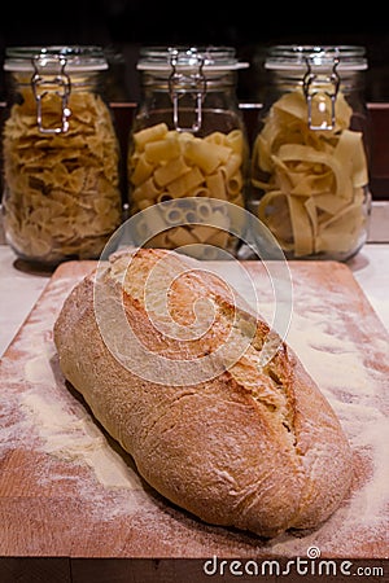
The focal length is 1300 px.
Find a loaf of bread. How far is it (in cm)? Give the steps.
Position in the image: (202, 394)
Edges: (86, 277), (327, 516)
Span in the image = sqrt((327 - 86)^2 + (516 - 277)^2) = 339 px
True span: about 23.4 cm
Depth = focal length * true span / span in the image = 1300 * 23.4 / 339 = 89.7 cm
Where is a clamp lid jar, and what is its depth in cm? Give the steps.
Position in the image: (314, 152)
Edges: (314, 45), (314, 258)
Span in the image = 258 - 45 = 213 px
True span: about 20.2 cm
Depth = focal length * true span / span in the image = 1300 * 20.2 / 213 = 123.3 cm
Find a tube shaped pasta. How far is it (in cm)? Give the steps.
Position in the image: (186, 183)
Edges: (170, 193), (200, 172)
Span in the image = sqrt((200 - 170)^2 + (193 - 172)^2) = 37 px
True span: about 3.4 cm
Depth = focal length * true span / span in the image = 1300 * 3.4 / 37 = 119.5 cm
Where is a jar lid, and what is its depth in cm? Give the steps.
Position in the image: (188, 58)
Edges: (139, 58), (248, 64)
Span in the image = sqrt((248 - 139)^2 + (64 - 58)^2) = 109 px
True span: about 10.3 cm
Depth = focal length * true span / span in the image = 1300 * 10.3 / 109 = 122.8 cm
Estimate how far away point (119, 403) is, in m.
0.92
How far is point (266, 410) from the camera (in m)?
0.87
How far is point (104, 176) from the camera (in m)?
1.24
